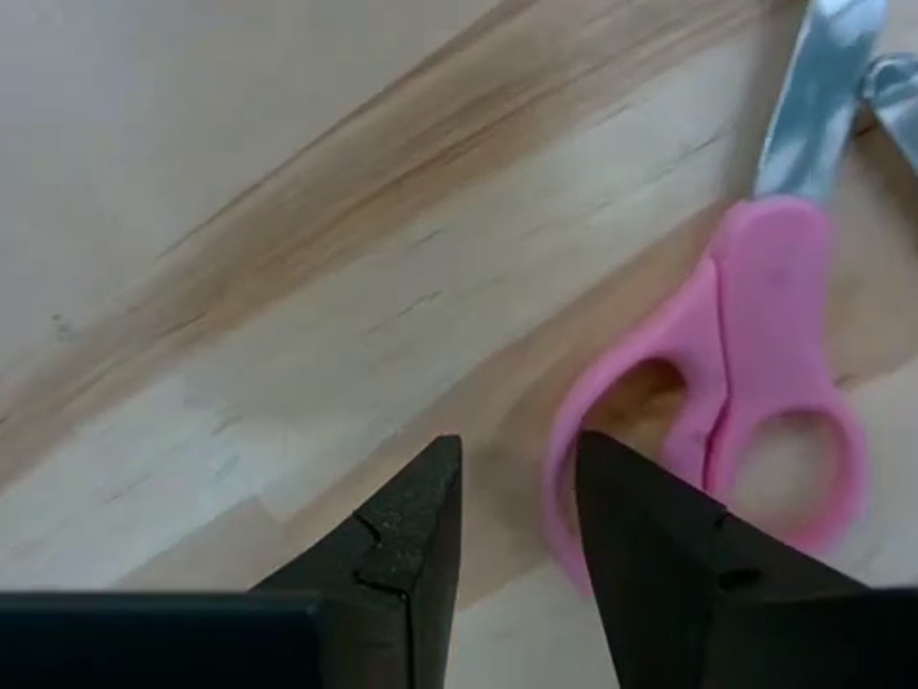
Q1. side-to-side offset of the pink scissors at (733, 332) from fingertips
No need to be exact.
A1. 3 cm right, approximately.

